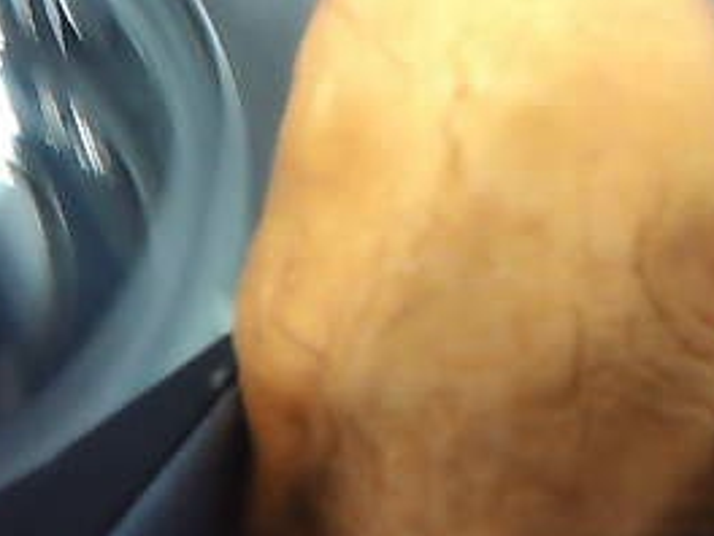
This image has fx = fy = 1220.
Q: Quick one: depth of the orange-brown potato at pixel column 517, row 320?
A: approximately 9.2 cm
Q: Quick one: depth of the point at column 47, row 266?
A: approximately 41.9 cm
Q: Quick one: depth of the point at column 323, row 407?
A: approximately 9.9 cm
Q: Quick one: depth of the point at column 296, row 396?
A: approximately 10.2 cm
